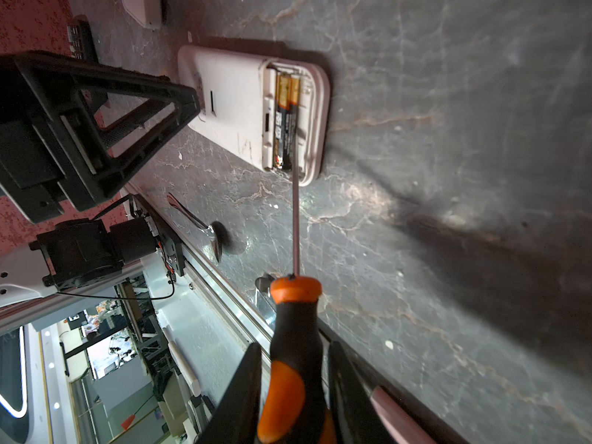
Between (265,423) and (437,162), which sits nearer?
(265,423)

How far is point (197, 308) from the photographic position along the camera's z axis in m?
0.41

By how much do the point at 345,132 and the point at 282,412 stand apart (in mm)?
101

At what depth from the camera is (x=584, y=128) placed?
6.5 centimetres

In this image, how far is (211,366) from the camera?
0.47m

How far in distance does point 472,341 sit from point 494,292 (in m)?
0.02

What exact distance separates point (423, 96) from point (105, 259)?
1.356ft

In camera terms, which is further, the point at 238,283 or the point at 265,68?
the point at 238,283

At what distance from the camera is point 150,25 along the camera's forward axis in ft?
0.64

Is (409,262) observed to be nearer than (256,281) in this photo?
Yes

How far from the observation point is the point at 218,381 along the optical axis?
0.47 m

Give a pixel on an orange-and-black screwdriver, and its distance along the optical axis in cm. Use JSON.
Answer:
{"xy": [297, 346], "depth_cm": 7.8}

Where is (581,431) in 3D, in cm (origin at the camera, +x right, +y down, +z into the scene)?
(9.5, 6.5, 8.7)

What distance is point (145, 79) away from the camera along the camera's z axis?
0.13 metres

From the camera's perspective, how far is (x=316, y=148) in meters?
0.12

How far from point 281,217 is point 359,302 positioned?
0.231ft

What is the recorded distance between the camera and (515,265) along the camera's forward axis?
0.277 feet

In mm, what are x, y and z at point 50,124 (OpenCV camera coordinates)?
(-110, -41, 109)
